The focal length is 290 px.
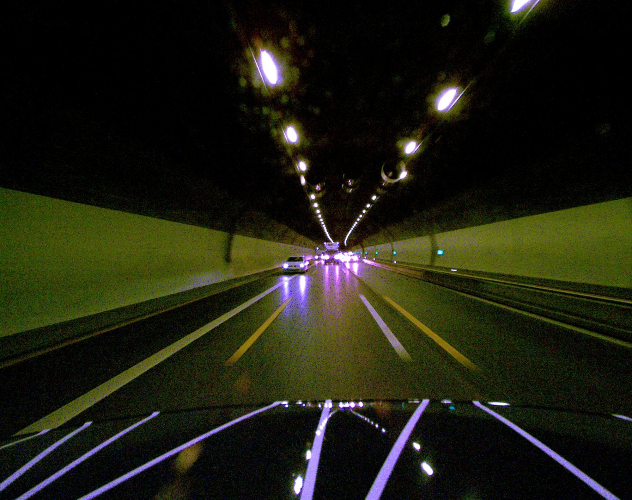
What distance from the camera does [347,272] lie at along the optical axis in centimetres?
2052

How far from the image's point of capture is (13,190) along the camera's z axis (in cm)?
620

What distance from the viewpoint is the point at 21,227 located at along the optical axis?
6559 millimetres

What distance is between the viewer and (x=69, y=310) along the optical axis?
7.50 metres

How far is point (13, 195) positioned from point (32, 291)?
6.99 ft

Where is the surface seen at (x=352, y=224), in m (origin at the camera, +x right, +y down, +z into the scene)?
(9.10, -6.00, 69.45)

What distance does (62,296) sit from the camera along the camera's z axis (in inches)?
293

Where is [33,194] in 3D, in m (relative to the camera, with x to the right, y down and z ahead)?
(-6.13, -1.21, 6.63)

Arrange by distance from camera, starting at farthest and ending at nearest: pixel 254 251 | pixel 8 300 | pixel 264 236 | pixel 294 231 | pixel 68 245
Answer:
pixel 294 231, pixel 264 236, pixel 254 251, pixel 68 245, pixel 8 300

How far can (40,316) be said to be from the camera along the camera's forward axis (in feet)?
22.3

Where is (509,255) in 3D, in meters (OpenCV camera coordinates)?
(11.01, 0.33, 15.76)

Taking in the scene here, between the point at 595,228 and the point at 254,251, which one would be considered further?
the point at 254,251

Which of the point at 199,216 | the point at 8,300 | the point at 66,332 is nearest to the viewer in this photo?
the point at 8,300

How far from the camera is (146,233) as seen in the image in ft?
35.0

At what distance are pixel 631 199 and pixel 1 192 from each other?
55.3 ft

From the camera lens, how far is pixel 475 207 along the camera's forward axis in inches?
722

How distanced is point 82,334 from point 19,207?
2991 millimetres

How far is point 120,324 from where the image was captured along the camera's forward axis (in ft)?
24.2

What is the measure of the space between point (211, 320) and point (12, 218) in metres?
4.58

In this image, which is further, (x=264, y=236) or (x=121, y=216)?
(x=264, y=236)

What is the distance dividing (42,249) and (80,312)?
1.81 meters

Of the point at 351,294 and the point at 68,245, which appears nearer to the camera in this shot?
the point at 68,245

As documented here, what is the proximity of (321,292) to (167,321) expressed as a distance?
597 centimetres
